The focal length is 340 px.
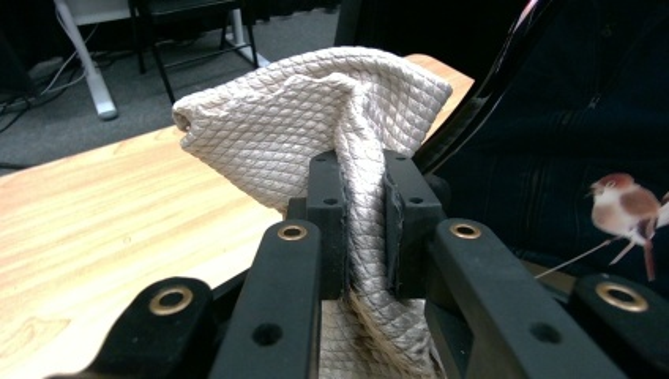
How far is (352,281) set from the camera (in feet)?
0.299

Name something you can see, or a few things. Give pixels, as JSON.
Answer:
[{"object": "black lacquered tray", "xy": [554, 158]}]

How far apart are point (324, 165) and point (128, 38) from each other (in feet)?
6.731

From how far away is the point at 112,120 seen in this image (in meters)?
1.392

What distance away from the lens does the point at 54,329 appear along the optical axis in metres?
0.225

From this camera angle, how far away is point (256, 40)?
6.470 ft

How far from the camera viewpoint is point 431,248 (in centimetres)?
7.9

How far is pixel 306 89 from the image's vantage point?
103 millimetres

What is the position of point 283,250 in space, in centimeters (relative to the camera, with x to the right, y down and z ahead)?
(-1.0, 1.2, 6.8)

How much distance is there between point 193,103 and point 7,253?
0.268 meters

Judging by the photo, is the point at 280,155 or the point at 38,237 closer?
the point at 280,155

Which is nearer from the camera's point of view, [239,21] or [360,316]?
[360,316]

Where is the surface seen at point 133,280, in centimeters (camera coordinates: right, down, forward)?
(-15.0, 6.8, 25.4)

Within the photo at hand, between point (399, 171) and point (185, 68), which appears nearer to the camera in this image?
point (399, 171)

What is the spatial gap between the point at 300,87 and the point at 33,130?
168.8cm

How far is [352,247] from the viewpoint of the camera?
3.67 inches

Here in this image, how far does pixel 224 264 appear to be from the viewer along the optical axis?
26.8 cm

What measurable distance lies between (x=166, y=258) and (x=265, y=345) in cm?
24.9
